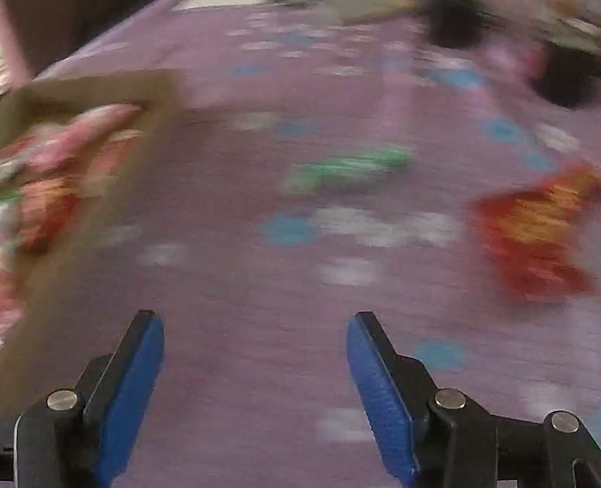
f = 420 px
> Give me the range from the camera to point (35,182). I need it in centimetres. No need to be exact.
25
> If I'm looking through this camera, how far away is point (143,343) (centimetres)? No need to be exact.
10
> Is the camera closer to point (97,79) than to point (421,353)?
No.
> What's the distance to point (93,16) from the camera position (centimetres)? No need to be exact.
120
> What's the depth of point (320,141) in this frame (centimetres)? No need to be exact.
27
